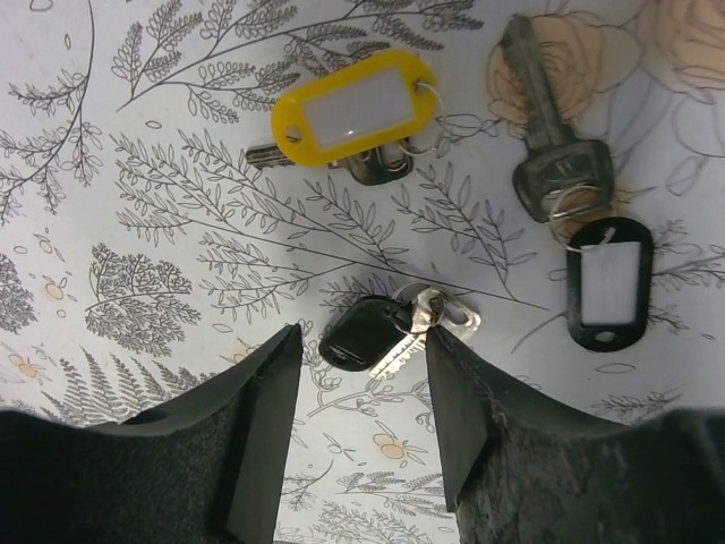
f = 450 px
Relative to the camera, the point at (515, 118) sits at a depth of 114 mm.
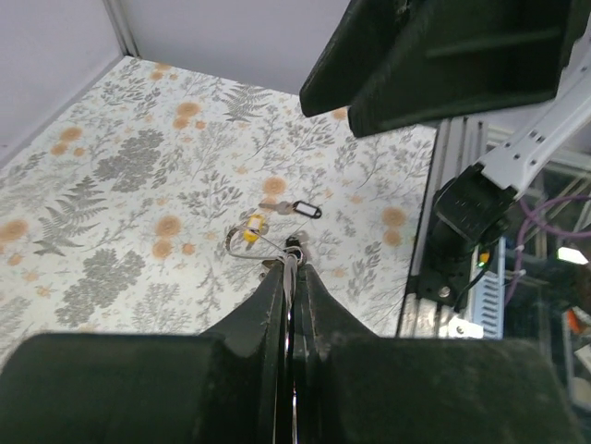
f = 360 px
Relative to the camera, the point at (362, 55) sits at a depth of 169 mm.
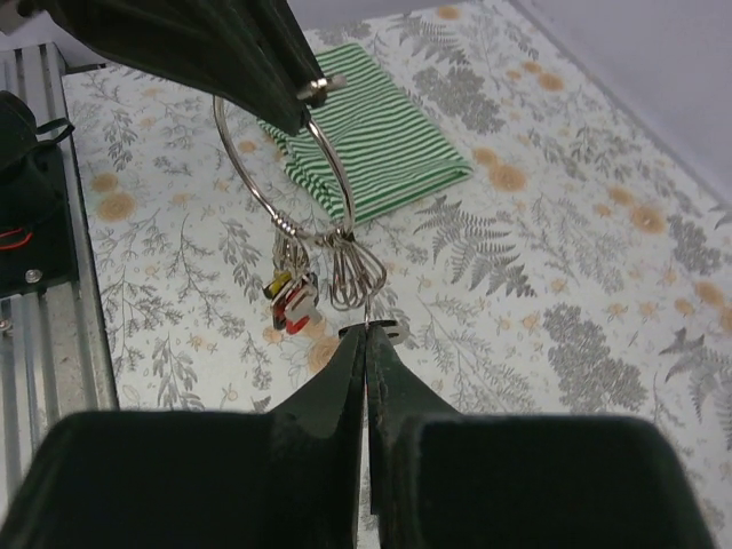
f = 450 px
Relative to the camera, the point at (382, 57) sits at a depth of 653 mm.
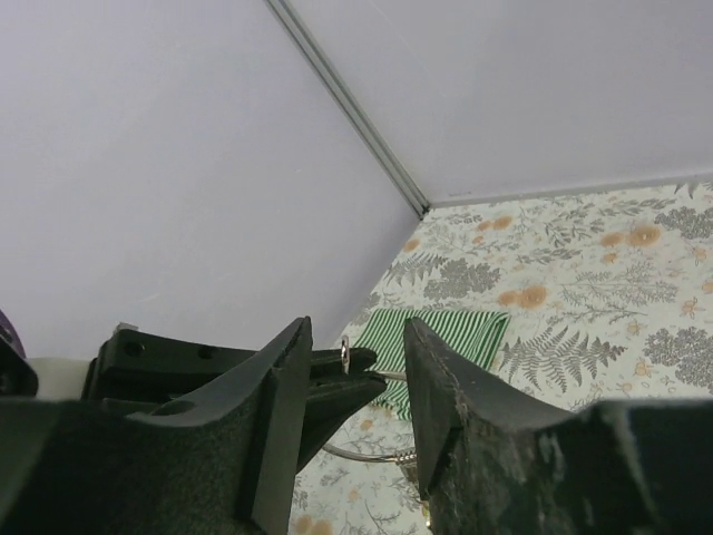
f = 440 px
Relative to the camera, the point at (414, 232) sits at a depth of 1005 mm.
